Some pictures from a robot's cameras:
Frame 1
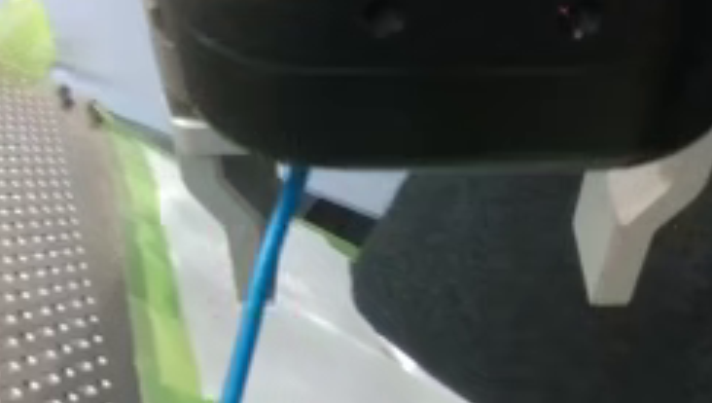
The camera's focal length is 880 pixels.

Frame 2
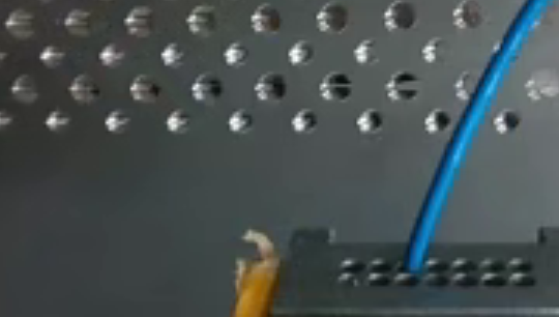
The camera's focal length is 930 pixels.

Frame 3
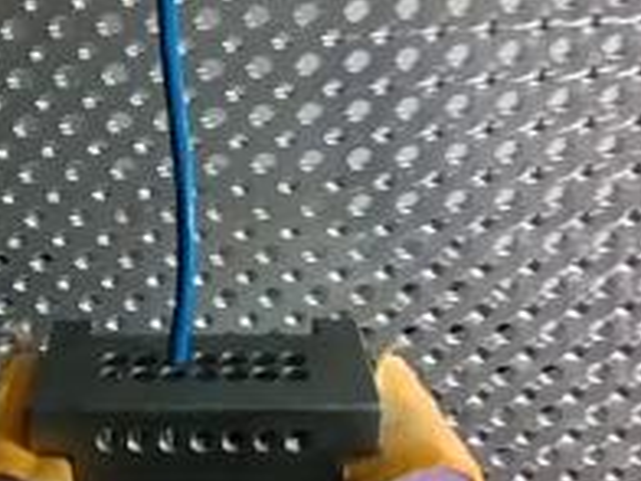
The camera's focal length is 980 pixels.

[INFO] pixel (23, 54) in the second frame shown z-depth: 30.3 centimetres
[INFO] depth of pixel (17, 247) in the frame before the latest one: 31.3 centimetres
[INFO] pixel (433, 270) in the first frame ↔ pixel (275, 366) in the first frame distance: 29.8 centimetres
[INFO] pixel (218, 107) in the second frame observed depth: 28.4 centimetres
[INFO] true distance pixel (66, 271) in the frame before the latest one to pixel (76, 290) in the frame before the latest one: 0.7 centimetres
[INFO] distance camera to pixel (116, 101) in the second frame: 29.5 centimetres
